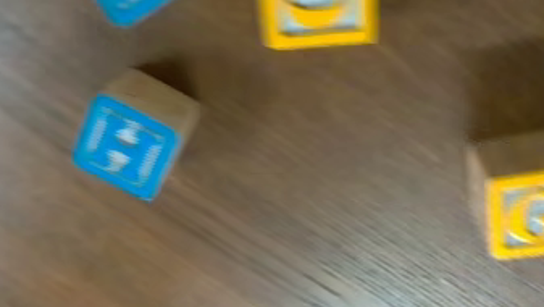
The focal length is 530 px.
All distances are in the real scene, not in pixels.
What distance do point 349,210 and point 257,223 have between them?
0.124 ft

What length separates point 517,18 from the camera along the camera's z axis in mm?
172

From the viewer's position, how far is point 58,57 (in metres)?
0.195

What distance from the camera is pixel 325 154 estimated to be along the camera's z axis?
199mm

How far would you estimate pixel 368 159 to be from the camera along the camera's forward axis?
0.198 m

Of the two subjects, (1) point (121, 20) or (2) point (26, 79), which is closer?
(1) point (121, 20)

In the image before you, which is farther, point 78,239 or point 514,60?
point 78,239

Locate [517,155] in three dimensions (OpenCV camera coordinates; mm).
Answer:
(80, 1, 173)

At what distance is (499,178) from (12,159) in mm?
187

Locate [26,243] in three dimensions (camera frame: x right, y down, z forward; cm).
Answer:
(-11.3, 4.1, 23.4)

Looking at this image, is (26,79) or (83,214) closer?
(26,79)

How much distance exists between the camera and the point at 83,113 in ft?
0.667

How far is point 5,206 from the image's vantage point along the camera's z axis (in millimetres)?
226

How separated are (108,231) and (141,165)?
0.218ft

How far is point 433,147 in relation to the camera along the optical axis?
19.3 centimetres

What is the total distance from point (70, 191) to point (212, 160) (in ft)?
0.214

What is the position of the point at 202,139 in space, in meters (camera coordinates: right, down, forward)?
(-0.027, -0.005, 0.202)

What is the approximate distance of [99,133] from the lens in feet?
0.559

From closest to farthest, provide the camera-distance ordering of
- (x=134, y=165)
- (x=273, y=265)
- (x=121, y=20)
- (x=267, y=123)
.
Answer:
(x=121, y=20) → (x=134, y=165) → (x=267, y=123) → (x=273, y=265)

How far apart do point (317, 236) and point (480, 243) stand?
64mm

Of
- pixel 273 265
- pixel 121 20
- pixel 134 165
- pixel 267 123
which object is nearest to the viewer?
pixel 121 20

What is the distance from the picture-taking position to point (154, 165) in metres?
0.173
